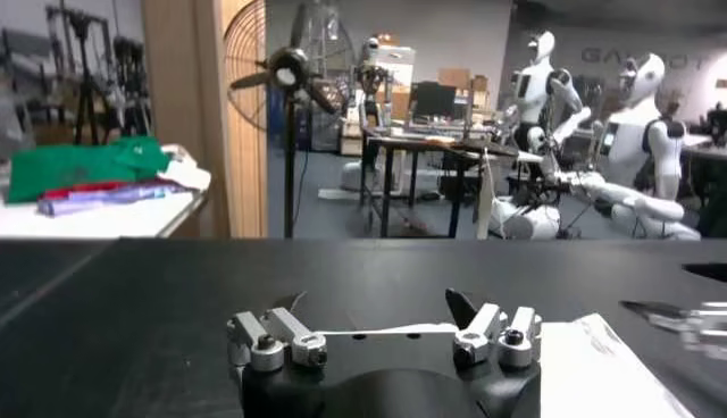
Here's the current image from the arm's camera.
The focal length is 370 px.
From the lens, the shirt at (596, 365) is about one foot away.
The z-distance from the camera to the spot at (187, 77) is four feet.
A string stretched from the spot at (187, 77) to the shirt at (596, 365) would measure five feet.
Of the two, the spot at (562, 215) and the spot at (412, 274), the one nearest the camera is the spot at (412, 274).
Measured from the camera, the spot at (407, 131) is eight feet away.
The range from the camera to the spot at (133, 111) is ten feet.
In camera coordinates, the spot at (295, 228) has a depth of nine feet.
